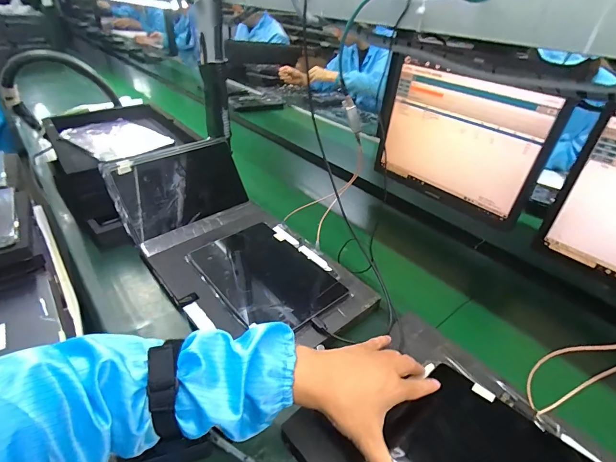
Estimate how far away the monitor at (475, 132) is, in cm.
75.2
